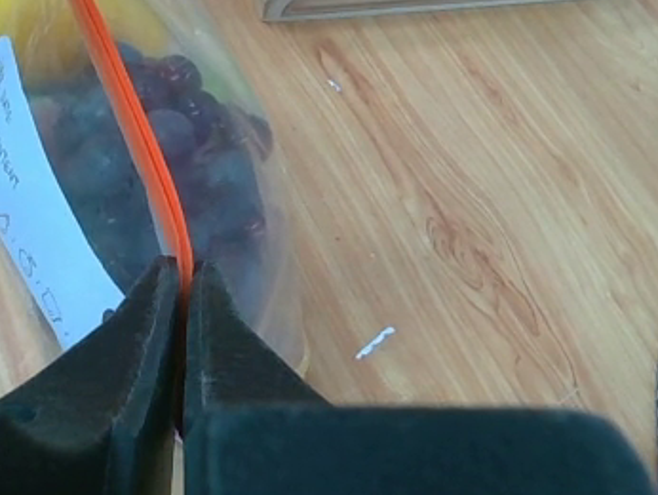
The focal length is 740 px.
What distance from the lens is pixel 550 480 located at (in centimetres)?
3.5

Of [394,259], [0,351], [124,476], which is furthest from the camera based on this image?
[394,259]

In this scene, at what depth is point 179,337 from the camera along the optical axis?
12.4cm

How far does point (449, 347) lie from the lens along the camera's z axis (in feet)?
1.33

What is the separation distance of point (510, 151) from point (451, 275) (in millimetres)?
91

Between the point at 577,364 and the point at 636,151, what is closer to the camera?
the point at 577,364

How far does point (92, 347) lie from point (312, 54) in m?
0.38

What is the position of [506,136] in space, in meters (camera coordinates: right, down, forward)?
(0.106, -0.068, 0.462)

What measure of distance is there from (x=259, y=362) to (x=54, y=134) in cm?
13.6

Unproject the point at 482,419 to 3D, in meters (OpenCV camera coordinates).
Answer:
(0.007, 0.008, 0.036)

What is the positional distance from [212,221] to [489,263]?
23.9 cm

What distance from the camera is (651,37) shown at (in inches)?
20.23

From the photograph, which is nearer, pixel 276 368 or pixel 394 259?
pixel 276 368

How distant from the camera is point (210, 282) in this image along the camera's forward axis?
0.13 m

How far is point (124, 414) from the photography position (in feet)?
0.24

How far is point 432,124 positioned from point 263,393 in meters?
0.39

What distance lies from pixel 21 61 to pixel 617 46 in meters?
0.41

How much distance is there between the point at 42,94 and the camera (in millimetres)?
209

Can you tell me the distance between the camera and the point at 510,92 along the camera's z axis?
47.4 centimetres

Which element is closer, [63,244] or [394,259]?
[63,244]

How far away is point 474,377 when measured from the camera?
40.3 cm

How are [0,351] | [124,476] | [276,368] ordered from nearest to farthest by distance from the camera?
[124,476] < [276,368] < [0,351]

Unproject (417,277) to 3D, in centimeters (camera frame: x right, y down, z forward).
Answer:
(4.7, 1.5, 41.6)
